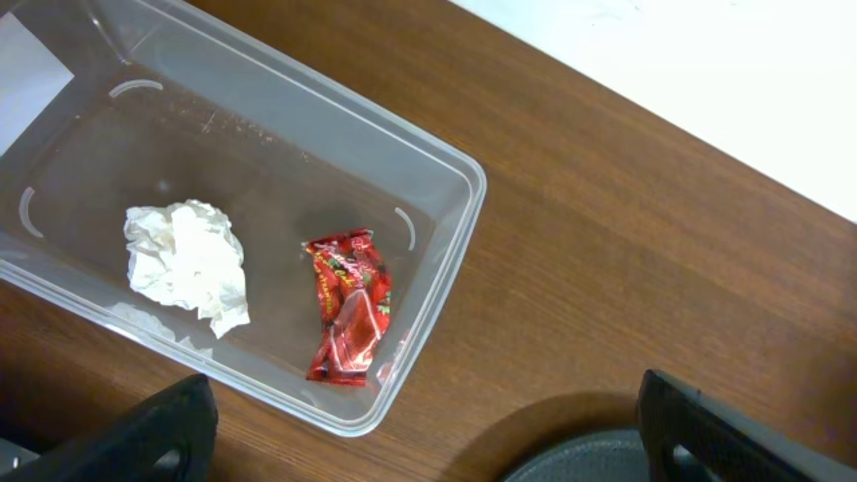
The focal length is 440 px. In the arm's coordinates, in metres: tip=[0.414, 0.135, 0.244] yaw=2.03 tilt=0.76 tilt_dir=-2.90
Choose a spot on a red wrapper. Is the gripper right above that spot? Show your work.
Red wrapper: pixel (352, 276)
Spot straight below the gripper: (366, 375)
Error right in the picture ≈ -0.013 m
Error up in the picture ≈ 0.070 m
Picture right, in the arm's axes = (cos(yaw), sin(yaw)) = (cos(2.03), sin(2.03)) = (-0.443, 0.896)
Picture up, in the arm's axes = (-sin(yaw), cos(yaw)) = (-0.896, -0.443)
Move = error right * picture right + error up * picture up = -0.013 * (-0.443, 0.896) + 0.070 * (-0.896, -0.443) = (-0.057, -0.043) m
Target = tip + move = (0.414, 0.135) + (-0.057, -0.043) = (0.357, 0.092) m
Distance to move = sqrt((-0.057)^2 + (-0.043)^2) = 0.071 m
Lined up (within 0.02 m)? 0.071 >= 0.02, so no
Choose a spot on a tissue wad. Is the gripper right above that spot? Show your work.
Tissue wad: pixel (185, 272)
Spot straight below the gripper: (366, 375)
Error right in the picture ≈ -0.126 m
Error up in the picture ≈ 0.067 m
Picture right, in the arm's axes = (cos(yaw), sin(yaw)) = (cos(2.03), sin(2.03)) = (-0.443, 0.896)
Picture up, in the arm's axes = (-sin(yaw), cos(yaw)) = (-0.896, -0.443)
Move = error right * picture right + error up * picture up = -0.126 * (-0.443, 0.896) + 0.067 * (-0.896, -0.443) = (-0.004, -0.143) m
Target = tip + move = (0.414, 0.135) + (-0.004, -0.143) = (0.410, -0.008) m
Distance to move = sqrt((-0.004)^2 + (-0.143)^2) = 0.143 m
Lined up (within 0.02 m)? 0.143 >= 0.02, so no
